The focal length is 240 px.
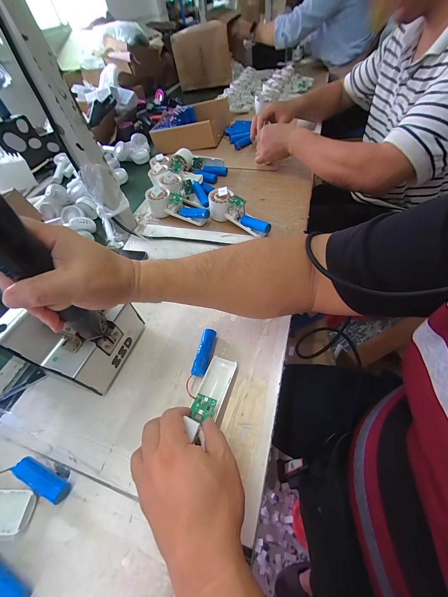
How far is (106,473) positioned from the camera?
11.62 inches

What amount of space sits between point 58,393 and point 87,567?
0.204 meters

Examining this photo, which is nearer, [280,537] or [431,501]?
[431,501]

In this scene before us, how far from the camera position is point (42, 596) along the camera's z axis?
0.240m

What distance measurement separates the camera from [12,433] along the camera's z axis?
1.101 feet

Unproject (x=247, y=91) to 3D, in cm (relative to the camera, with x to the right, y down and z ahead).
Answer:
(10.5, -93.8, 107.8)

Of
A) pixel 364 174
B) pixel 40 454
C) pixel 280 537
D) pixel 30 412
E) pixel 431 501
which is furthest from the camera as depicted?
pixel 280 537

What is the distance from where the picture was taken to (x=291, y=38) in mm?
1069

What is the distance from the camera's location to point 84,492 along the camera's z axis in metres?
0.285

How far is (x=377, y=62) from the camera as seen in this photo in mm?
642

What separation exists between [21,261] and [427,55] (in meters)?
0.785

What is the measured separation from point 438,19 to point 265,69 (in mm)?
984

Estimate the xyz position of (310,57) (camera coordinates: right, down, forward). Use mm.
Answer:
(442, -1232, 1213)

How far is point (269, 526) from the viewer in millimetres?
768

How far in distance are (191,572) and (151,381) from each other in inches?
8.62

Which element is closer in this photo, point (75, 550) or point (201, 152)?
point (75, 550)

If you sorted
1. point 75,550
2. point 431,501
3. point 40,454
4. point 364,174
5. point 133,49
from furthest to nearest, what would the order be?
point 133,49
point 364,174
point 40,454
point 75,550
point 431,501

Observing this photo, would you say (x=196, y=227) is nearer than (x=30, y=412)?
No

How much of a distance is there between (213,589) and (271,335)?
0.893 feet

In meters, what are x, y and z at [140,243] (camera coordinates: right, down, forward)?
(-0.193, -0.128, 0.547)

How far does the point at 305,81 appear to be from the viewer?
1.023m

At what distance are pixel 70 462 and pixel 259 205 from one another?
0.589m

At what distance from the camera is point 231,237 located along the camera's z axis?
52.7 centimetres
